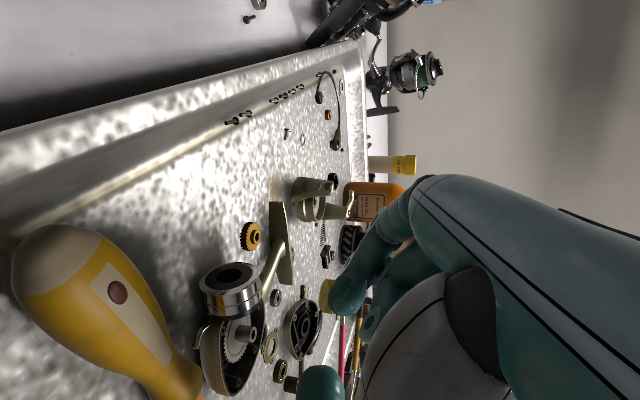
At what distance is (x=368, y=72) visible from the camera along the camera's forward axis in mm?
514

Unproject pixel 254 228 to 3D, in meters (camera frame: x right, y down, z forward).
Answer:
(-0.038, 0.017, 0.204)

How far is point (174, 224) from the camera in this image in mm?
146

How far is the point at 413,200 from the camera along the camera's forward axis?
0.431 ft

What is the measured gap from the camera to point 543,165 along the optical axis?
2.495 feet

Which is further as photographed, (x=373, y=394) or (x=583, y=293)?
(x=373, y=394)

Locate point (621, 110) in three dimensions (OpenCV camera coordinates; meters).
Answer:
(0.585, -0.174, 0.674)

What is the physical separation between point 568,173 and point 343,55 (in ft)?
2.19

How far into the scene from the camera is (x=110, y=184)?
0.12 meters

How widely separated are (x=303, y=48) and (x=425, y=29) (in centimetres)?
53.6

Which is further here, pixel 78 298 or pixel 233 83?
pixel 233 83

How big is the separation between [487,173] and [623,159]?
0.25m

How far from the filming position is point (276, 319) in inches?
9.88

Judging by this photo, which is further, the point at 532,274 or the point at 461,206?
the point at 461,206

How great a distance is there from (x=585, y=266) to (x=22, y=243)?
0.401 feet

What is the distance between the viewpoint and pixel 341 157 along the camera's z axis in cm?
40.3

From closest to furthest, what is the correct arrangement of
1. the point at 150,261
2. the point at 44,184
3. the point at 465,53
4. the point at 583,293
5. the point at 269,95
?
the point at 583,293, the point at 44,184, the point at 150,261, the point at 269,95, the point at 465,53

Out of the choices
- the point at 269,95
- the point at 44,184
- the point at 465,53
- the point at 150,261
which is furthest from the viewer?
the point at 465,53

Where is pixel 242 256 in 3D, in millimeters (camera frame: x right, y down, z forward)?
(-45, 33, 200)

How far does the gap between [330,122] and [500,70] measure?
0.53 metres

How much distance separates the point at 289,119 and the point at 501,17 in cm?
62.3

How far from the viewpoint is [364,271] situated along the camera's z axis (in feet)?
0.64

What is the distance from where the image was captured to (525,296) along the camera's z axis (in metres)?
0.07
